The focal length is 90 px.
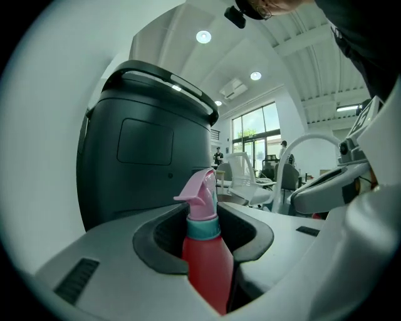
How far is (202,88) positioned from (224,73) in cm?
159.4

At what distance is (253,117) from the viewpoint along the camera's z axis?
5323 mm

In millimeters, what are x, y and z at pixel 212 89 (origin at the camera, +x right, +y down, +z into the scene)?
(680, -4264, 4957)

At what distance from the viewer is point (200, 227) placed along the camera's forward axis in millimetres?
77

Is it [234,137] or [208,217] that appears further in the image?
[234,137]

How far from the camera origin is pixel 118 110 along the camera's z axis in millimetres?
203

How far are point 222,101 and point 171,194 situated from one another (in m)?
7.106

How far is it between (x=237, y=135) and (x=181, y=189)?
683.4 cm

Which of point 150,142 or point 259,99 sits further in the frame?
point 259,99

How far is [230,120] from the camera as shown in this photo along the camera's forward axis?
664.6 cm

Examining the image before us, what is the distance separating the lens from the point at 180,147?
333 millimetres

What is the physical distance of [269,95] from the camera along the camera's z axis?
3898 millimetres

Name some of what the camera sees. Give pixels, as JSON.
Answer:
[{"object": "spray bottle", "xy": [204, 263]}]

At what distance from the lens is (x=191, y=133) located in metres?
0.368

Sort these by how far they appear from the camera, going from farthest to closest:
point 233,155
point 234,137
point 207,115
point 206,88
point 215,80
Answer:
point 234,137 → point 206,88 → point 215,80 → point 233,155 → point 207,115

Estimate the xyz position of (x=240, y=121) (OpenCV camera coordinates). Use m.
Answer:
(2.752, -2.675, 6.193)

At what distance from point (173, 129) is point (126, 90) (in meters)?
0.204

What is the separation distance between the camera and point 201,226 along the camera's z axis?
7.7 cm
